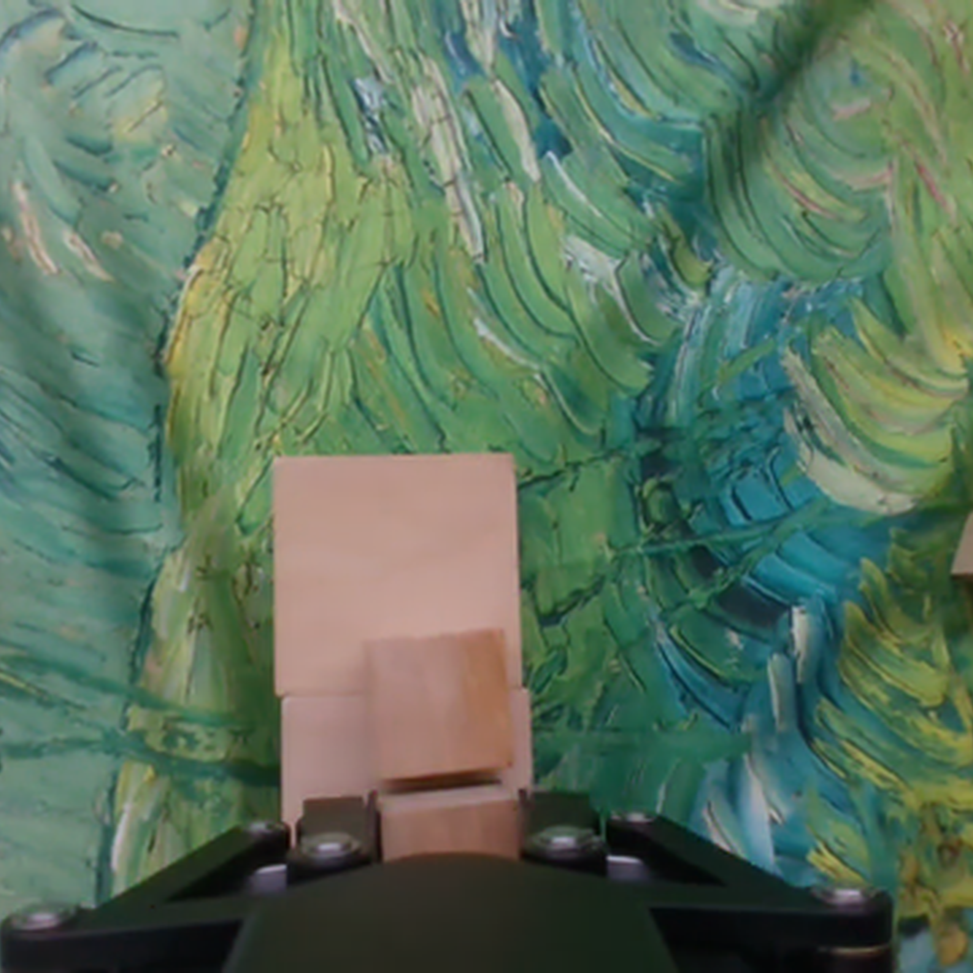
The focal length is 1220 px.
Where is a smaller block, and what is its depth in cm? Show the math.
Location: (439, 677)
Endpoints: (372, 712), (509, 700)
Size in pixels = sqrt((509 - 372)^2 + (712 - 700)^2) = 138 px
Physical size ≈ 3.1 cm
Distance = focal length * physical size / size in pixels = 1220 * 3.1 / 138 = 27.4 cm
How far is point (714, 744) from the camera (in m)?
0.355
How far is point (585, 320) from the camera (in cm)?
36.7
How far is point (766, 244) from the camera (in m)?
0.378
